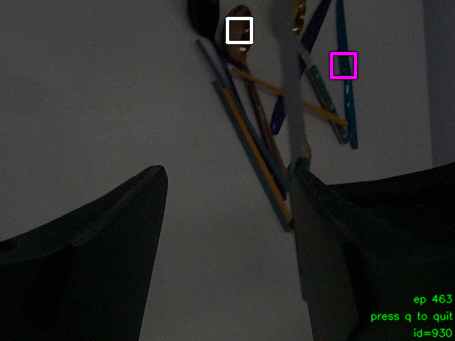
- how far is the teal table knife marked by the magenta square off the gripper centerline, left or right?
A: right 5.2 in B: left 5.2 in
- A
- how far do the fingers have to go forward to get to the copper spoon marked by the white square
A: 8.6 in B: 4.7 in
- A
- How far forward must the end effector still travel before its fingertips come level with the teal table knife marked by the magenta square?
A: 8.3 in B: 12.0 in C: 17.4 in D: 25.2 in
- B
